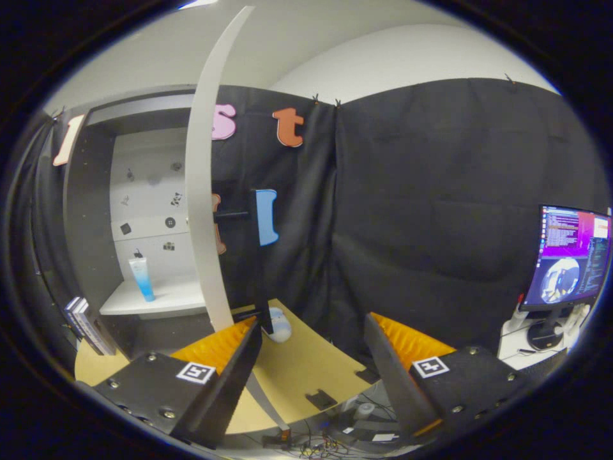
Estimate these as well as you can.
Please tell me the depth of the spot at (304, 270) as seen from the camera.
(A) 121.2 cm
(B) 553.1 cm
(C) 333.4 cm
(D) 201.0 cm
A
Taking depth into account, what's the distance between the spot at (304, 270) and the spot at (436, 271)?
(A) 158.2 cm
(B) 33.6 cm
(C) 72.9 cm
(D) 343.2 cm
C
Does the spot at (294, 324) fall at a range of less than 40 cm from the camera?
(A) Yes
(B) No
B
